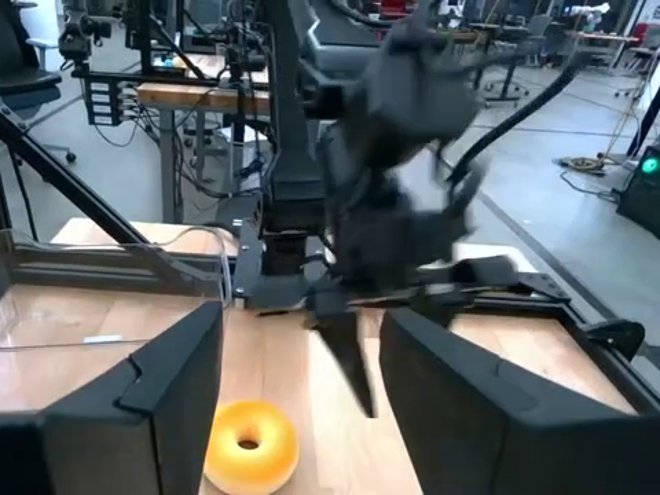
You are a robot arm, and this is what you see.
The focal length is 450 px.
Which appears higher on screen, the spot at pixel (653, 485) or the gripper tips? The gripper tips.
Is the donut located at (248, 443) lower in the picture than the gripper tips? Yes.
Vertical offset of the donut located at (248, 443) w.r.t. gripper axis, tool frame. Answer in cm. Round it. Down by 24 cm.
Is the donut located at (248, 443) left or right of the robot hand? Left.
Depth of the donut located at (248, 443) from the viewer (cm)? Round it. About 38 cm.
